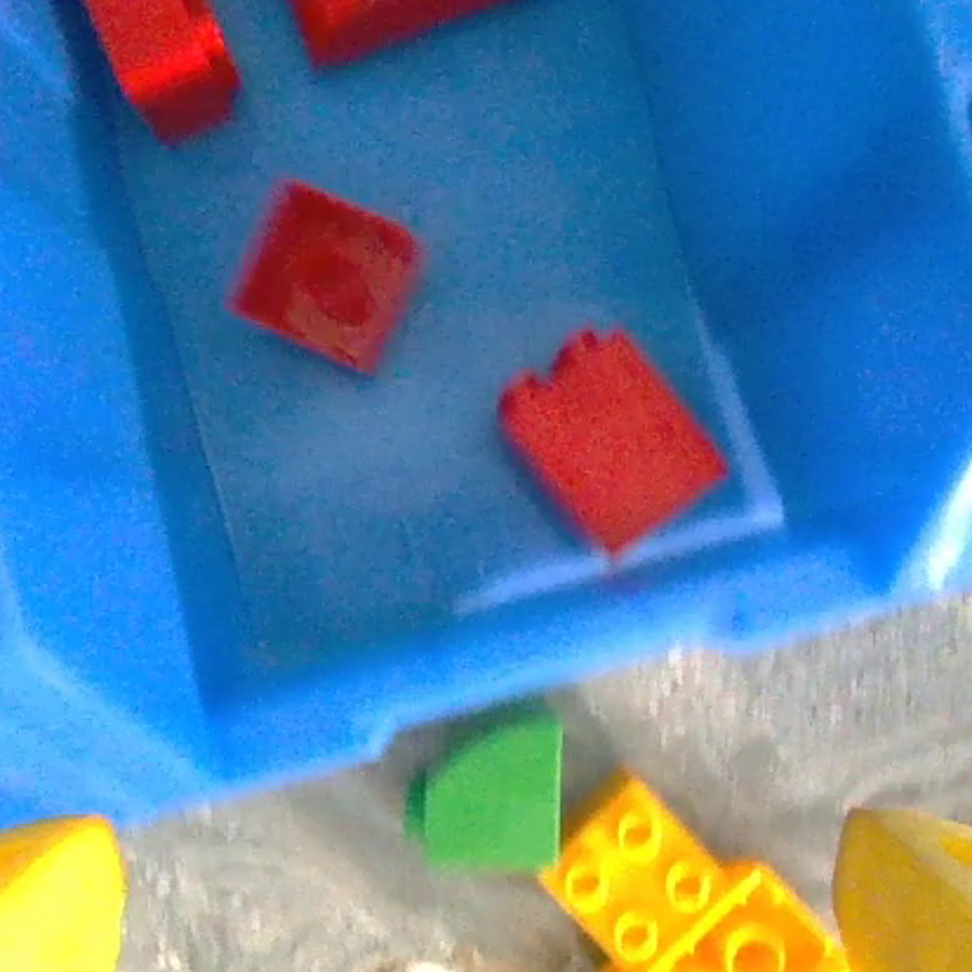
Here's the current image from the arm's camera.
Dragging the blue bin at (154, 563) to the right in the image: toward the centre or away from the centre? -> toward the centre
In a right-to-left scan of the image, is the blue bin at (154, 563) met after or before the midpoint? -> after
